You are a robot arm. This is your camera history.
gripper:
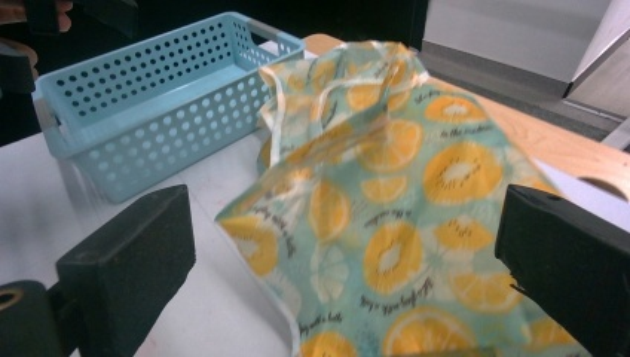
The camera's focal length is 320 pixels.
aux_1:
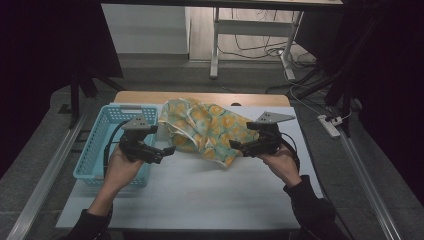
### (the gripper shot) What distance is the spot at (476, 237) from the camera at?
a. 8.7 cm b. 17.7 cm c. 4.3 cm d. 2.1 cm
b. 17.7 cm

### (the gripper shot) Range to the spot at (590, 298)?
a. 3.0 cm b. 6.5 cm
b. 6.5 cm

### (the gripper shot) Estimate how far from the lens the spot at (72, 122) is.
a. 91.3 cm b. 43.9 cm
b. 43.9 cm

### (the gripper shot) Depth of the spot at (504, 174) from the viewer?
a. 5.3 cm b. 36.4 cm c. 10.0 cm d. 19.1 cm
d. 19.1 cm

